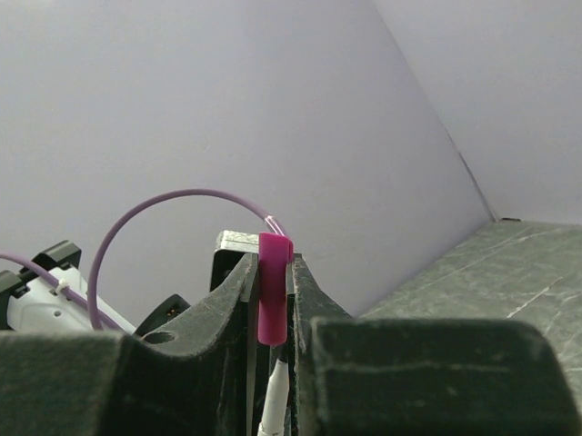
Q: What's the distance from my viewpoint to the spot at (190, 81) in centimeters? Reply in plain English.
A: Roughly 75.9cm from the viewpoint.
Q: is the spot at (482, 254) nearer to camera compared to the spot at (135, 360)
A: No
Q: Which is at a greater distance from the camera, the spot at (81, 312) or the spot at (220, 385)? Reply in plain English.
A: It would be the spot at (81, 312).
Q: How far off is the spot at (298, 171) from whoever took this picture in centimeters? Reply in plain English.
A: The depth is 80.4cm.
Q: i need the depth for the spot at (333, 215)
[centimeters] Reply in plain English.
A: It's roughly 82.1cm from the lens.
